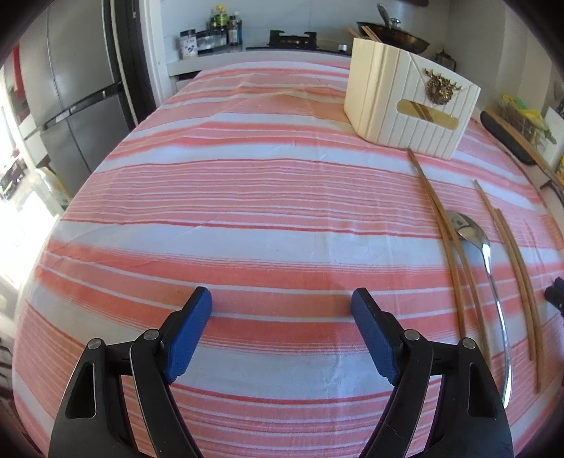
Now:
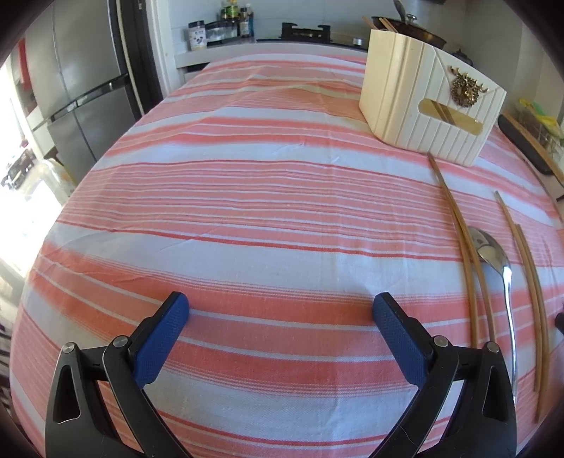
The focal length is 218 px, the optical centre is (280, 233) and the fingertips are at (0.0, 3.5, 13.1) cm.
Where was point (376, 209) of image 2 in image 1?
[360, 196]
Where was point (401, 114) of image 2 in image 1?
[381, 114]
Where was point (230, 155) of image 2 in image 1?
[228, 156]
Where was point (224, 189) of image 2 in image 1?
[225, 184]
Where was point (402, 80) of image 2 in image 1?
[381, 83]
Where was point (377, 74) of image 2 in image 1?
[359, 79]
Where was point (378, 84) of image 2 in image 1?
[360, 88]
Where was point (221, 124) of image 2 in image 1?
[218, 129]
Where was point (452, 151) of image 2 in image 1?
[430, 146]
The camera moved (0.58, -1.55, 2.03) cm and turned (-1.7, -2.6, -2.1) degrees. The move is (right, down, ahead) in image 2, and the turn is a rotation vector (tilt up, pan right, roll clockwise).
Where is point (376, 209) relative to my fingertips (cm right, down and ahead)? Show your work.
Match in image 1: (360, 196)
Lens distortion: small
Corrected for the turn = (360, 196) rotated by (1.7, 2.6, 2.1) degrees = (373, 192)
Parallax in y = 192 − 209 = -17 px
Pixels from centre = 192 − 233 = -41 px
Depth = (focal length × move down − pixels from centre × move ahead) ÷ parallax = (218 × (-1.55) − (-41) × 2.03) ÷ (-17) = (-337.9 − (-83.23)) ÷ (-17) = -254.67 ÷ (-17) = 15.0 cm
Right of the camera ≈ 7.2 cm
Down from the camera ≈ -1.8 cm
Offset = (right, down, depth) − fingertips = (7.2, -1.8, 15.0) − (0.0, 3.5, 13.1) = (7.2, -5.3, 1.9) cm
Between the fingers? no
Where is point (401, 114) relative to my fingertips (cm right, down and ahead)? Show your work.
Match in image 1: (381, 114)
Lens distortion: too large to triangulate
Depth ≈ 16.8 cm
Right of the camera ≈ 12.1 cm
Down from the camera ≈ -11.8 cm
Offset = (right, down, depth) − fingertips = (12.1, -11.8, 16.8) − (0.0, 3.5, 13.1) = (12.1, -15.3, 3.7) cm
Between the fingers? no
